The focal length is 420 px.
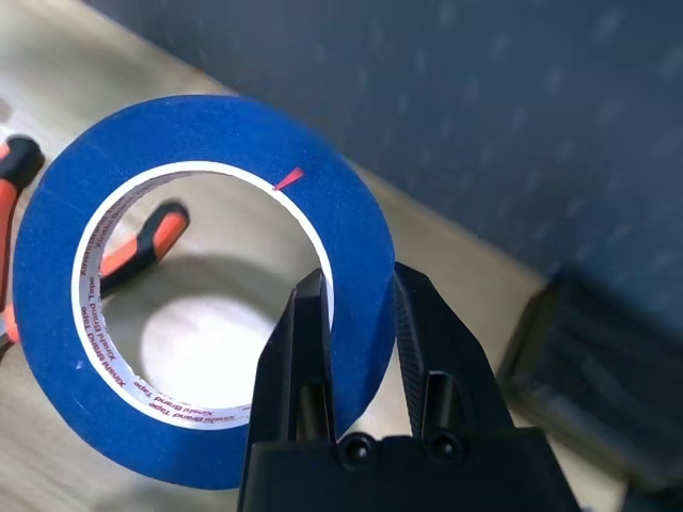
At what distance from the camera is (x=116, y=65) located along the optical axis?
0.884 feet

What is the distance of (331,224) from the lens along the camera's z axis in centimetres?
12.9

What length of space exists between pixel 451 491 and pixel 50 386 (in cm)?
12.4

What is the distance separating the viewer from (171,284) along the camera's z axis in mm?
227

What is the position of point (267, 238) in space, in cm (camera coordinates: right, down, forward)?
(-4.0, -1.0, 24.7)

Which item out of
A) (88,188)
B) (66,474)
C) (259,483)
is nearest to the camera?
(259,483)

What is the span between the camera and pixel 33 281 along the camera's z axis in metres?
0.126

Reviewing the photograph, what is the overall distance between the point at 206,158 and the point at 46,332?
73 mm

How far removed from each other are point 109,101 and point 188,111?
0.563 ft

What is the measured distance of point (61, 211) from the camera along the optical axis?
0.124 metres

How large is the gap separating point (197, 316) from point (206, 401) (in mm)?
44

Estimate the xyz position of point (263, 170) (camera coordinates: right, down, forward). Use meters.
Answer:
(-0.022, -0.026, 0.129)

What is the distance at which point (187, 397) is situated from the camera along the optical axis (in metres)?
0.208

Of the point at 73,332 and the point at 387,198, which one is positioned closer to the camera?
the point at 73,332

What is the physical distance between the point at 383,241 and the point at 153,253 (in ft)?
0.470

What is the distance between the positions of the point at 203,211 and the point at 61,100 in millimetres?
114

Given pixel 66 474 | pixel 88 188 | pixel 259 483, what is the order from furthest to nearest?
pixel 66 474 → pixel 88 188 → pixel 259 483

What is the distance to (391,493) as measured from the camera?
62mm

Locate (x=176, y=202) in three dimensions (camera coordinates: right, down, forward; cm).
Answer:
(-9.3, -3.1, 24.5)

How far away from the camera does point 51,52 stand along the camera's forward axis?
0.264 m

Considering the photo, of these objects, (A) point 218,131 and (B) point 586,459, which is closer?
(A) point 218,131

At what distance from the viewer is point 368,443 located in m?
0.067

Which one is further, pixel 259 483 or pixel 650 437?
pixel 650 437
